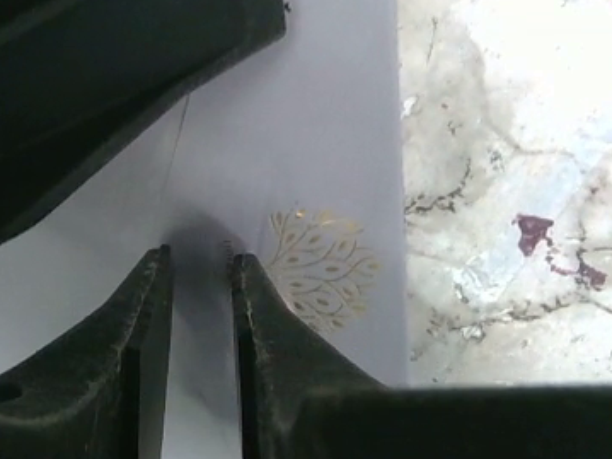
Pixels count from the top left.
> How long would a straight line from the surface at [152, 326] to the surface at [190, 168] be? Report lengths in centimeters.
I get 4.4cm.
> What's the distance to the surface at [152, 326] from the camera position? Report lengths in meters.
The depth is 0.113m.
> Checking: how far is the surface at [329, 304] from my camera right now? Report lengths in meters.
About 0.156m from the camera.
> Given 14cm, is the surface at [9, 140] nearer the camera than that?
yes
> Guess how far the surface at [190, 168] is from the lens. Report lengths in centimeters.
Its depth is about 14.4cm.
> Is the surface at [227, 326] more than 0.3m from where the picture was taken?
no
